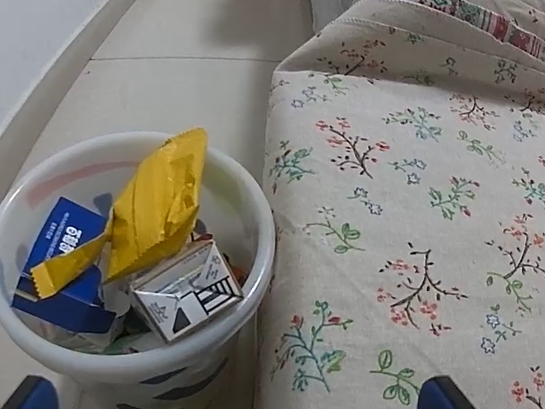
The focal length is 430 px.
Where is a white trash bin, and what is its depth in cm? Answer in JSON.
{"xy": [255, 269], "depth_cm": 24.4}
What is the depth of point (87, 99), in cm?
86.3
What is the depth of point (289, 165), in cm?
27.8
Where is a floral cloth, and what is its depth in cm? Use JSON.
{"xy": [499, 255], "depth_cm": 23.6}
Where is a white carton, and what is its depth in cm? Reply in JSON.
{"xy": [185, 301], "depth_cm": 21.4}
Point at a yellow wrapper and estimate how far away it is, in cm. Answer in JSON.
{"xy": [157, 206], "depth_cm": 24.2}
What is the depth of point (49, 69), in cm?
78.5
